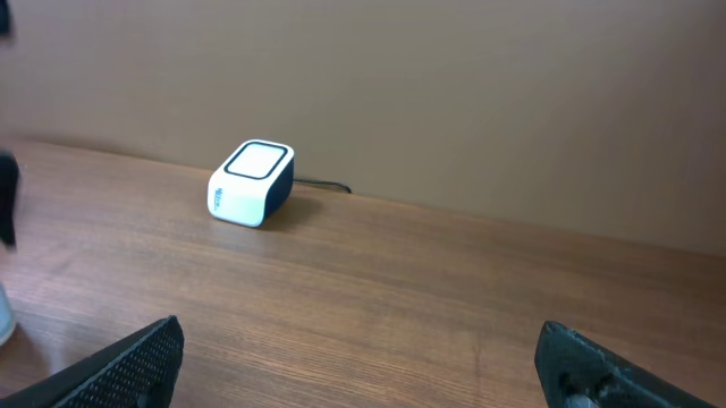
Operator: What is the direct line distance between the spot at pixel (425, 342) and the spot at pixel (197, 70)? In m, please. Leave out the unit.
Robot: 0.56
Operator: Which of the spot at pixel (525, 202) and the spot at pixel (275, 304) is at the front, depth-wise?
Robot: spot at pixel (275, 304)
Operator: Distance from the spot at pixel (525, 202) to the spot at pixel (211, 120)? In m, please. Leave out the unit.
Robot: 0.56
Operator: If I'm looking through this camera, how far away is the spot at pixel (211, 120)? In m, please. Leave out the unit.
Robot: 0.65
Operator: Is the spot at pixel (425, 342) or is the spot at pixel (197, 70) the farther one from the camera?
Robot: spot at pixel (197, 70)
